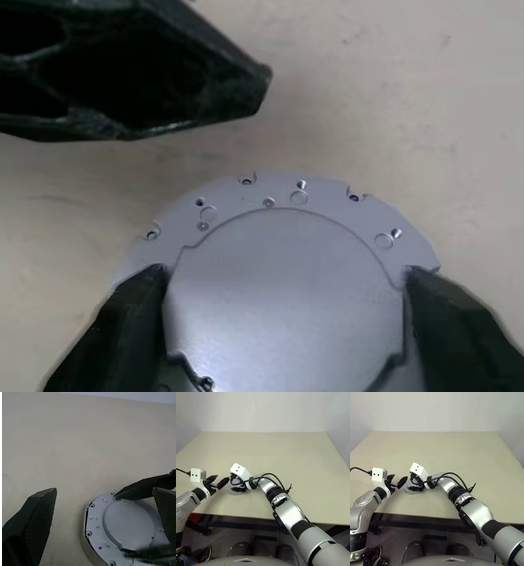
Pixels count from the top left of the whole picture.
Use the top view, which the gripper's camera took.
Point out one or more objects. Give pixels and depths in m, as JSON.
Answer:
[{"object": "lid", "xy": [281, 315], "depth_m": 0.092}]

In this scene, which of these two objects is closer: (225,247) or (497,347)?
(497,347)

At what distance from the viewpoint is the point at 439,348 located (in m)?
0.08

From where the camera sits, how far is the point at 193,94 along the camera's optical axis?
3.05 inches

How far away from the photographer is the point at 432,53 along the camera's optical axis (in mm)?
187

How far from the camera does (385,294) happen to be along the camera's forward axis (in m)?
0.10

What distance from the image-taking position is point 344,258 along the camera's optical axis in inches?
3.95

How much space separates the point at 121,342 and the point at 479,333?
0.200 ft

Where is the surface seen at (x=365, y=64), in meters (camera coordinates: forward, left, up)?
(0.182, -0.044, 0.056)

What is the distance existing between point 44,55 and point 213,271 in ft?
0.18

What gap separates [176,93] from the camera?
0.248ft

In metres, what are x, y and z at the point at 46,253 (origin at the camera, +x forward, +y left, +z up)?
(0.129, 0.069, -0.018)

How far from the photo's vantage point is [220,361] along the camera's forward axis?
0.09 meters

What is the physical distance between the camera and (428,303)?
3.43 inches

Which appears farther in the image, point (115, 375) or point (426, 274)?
point (426, 274)

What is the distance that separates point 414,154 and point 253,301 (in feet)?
0.30

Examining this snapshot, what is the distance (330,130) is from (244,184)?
60 mm

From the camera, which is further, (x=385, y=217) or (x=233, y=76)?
(x=385, y=217)
